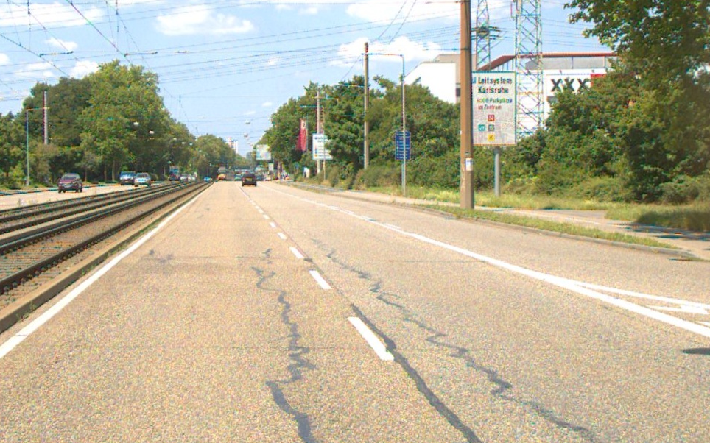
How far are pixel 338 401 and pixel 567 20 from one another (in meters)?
25.6

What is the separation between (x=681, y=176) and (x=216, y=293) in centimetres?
4282

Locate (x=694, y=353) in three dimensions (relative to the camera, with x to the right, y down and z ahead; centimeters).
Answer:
(294, 109, 1062)

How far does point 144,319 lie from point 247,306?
5.31ft

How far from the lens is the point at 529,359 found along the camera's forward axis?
10081 mm

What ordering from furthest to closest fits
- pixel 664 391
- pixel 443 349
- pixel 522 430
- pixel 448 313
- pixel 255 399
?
pixel 448 313, pixel 443 349, pixel 664 391, pixel 255 399, pixel 522 430

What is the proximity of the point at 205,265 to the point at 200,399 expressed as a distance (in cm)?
1157

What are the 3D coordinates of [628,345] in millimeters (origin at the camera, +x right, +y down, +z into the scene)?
(2439, 1056, 10896)

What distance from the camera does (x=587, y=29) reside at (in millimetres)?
33542

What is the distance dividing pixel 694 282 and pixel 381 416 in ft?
35.0

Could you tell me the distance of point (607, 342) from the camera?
11186 mm

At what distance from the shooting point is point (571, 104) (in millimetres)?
69677

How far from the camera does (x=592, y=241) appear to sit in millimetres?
26655

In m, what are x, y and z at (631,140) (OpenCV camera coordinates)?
(12.80, -3.64, 56.16)

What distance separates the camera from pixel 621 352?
1057cm

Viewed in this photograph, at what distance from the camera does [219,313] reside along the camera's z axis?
1296 centimetres

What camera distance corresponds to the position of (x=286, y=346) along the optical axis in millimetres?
10573

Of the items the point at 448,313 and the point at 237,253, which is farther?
the point at 237,253

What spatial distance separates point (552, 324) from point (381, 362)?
321 centimetres

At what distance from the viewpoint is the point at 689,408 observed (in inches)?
317

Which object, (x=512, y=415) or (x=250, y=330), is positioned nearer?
(x=512, y=415)

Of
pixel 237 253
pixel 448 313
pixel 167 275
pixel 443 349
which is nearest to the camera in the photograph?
pixel 443 349
